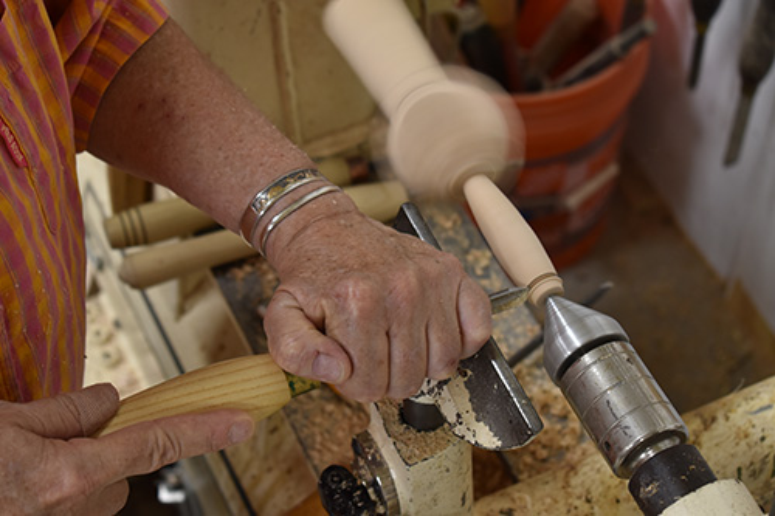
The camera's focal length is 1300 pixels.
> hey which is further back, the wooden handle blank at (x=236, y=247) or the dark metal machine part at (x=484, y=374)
wooden handle blank
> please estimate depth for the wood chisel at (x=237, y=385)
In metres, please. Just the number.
0.959
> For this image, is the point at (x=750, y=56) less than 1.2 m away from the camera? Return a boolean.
False
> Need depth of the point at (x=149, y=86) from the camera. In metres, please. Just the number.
1.143
